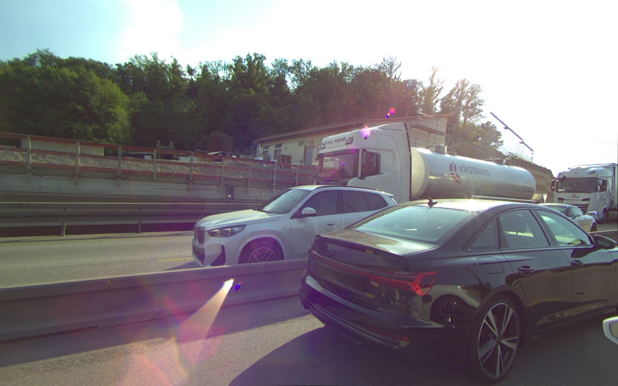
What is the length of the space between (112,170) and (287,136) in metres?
20.7

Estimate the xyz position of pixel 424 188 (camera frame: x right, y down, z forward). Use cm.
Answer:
(443, -26, 1242)

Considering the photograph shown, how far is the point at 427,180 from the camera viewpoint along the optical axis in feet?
40.3

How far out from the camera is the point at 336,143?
423 inches

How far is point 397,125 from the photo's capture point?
36.3 ft

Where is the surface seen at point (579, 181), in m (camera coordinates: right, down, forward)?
(19.43, -0.98, 22.94)

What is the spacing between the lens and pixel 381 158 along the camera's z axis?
10655mm

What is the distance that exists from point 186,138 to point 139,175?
207 feet

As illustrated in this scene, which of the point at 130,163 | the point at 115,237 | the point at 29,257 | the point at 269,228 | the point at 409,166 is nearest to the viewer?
the point at 269,228

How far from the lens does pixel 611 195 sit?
22.2 m

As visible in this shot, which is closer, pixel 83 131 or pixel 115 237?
pixel 115 237

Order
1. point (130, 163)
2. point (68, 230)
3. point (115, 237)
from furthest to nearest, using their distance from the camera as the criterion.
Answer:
1. point (130, 163)
2. point (68, 230)
3. point (115, 237)

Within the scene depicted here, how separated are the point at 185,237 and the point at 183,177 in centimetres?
840

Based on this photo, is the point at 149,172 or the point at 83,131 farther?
the point at 83,131

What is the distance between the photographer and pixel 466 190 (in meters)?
13.8

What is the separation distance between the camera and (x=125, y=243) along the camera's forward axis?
26.5ft

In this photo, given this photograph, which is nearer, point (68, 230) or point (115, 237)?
point (115, 237)

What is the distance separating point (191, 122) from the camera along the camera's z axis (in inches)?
2946

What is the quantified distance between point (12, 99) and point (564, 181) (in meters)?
72.1

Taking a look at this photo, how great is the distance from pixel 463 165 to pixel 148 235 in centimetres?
1225

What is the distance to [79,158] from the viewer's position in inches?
635

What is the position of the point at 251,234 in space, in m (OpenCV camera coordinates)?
(-0.95, 0.61, 5.06)

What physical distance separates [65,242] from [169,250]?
2.89 meters
